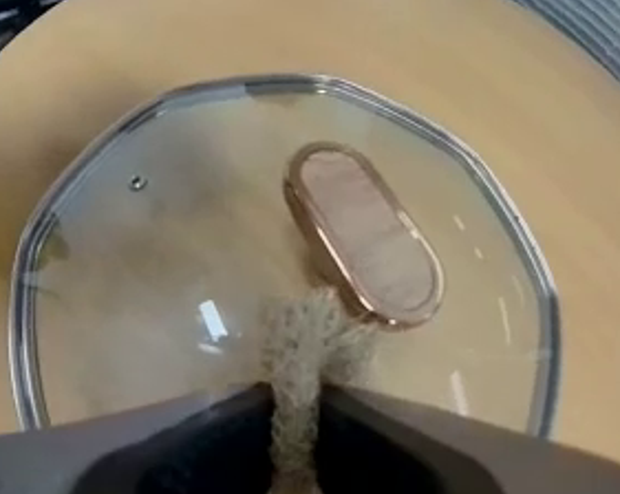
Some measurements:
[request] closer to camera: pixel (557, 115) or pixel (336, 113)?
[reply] pixel (336, 113)
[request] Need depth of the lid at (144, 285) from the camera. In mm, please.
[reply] approximately 156 mm
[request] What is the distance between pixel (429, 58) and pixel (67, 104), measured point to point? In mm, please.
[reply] approximately 330 mm
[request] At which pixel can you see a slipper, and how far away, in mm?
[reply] no slipper visible
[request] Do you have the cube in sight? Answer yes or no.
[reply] no
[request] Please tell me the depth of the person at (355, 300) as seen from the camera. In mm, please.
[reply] person not found
